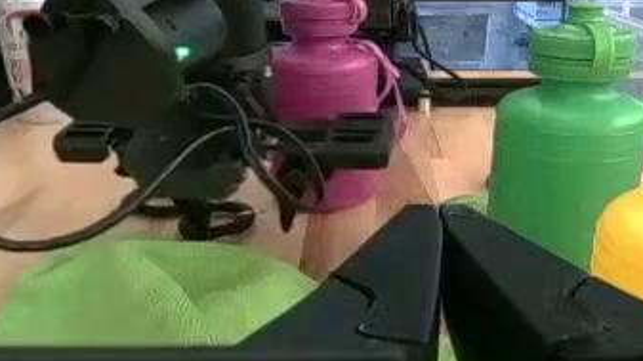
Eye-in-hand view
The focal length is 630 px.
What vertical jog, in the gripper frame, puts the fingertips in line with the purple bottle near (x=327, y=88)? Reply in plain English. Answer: It's 2.5 inches down in the gripper's frame.
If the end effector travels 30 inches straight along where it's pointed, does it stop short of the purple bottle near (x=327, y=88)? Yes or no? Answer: No.
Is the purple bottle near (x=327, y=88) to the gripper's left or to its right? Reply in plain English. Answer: left
